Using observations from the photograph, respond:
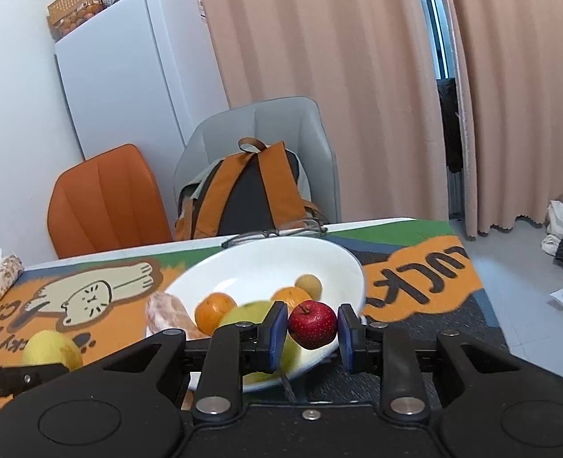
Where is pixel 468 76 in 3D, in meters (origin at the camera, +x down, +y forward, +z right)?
(-0.677, 1.173, 0.809)

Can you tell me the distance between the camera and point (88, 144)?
1145 millimetres

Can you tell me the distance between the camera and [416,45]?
1164mm

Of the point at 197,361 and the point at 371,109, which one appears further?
the point at 371,109

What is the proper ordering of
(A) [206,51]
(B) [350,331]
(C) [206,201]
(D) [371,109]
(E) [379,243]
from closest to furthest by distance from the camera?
(B) [350,331]
(E) [379,243]
(C) [206,201]
(A) [206,51]
(D) [371,109]

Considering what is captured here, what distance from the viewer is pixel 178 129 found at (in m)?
1.079

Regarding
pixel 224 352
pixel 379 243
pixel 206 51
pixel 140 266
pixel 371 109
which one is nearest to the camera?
pixel 224 352

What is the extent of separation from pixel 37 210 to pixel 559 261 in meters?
2.199

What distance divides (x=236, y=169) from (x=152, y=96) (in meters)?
0.532

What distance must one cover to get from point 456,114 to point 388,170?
45.4cm

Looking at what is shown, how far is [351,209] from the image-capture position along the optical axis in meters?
1.561

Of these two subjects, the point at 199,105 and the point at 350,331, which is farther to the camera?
the point at 199,105

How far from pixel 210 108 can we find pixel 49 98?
2.278ft

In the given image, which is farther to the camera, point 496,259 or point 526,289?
point 496,259

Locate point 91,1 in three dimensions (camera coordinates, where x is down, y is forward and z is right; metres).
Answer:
(-0.875, 0.901, -0.771)

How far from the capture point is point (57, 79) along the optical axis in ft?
3.409

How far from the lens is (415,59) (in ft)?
3.927

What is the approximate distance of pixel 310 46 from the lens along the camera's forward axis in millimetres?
1275

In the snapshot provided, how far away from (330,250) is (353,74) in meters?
1.221

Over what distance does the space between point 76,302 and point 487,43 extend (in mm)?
1644

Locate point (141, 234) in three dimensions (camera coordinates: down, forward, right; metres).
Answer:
(0.019, 1.110, -0.504)

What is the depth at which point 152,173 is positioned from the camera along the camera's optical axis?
1.068 meters

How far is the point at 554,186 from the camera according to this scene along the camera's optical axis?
1298mm
